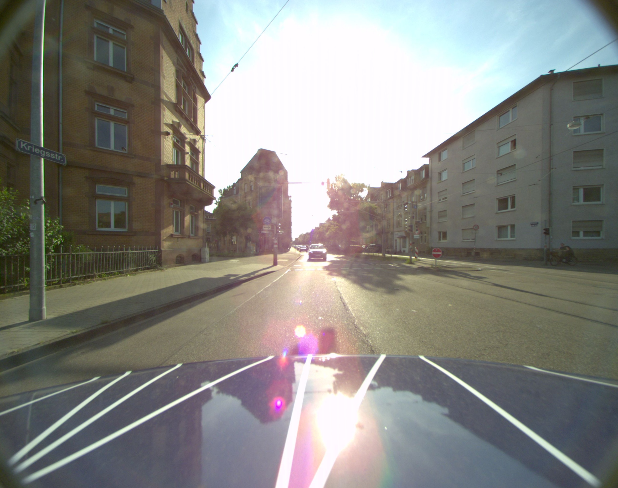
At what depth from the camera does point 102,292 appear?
6619mm

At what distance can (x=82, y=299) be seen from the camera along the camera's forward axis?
5812 mm

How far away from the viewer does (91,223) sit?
9526 mm

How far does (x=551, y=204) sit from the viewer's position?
18.4 m

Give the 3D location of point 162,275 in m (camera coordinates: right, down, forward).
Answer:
(-6.86, 1.35, 10.11)

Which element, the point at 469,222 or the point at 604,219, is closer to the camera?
the point at 604,219

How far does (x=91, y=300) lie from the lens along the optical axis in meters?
5.71

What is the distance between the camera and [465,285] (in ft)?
27.3

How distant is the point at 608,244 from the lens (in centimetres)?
1753

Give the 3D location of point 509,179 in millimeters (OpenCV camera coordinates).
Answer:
(19682, -6631, 21404)

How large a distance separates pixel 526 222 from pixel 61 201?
31994mm

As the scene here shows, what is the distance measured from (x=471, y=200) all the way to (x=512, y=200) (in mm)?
4721

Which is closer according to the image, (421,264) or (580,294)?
(580,294)

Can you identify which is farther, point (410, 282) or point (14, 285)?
point (410, 282)

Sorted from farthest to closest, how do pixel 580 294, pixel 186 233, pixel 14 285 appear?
pixel 186 233, pixel 580 294, pixel 14 285

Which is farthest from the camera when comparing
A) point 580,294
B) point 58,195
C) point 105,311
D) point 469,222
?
point 469,222

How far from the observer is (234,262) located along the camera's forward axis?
1680cm

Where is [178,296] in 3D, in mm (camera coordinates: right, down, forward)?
(-3872, 1467, 6378)

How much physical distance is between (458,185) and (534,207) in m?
9.85

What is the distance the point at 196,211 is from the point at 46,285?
9948 mm

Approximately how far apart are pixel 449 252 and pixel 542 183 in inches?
494

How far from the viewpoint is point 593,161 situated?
1782 centimetres

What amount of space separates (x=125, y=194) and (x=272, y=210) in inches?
318
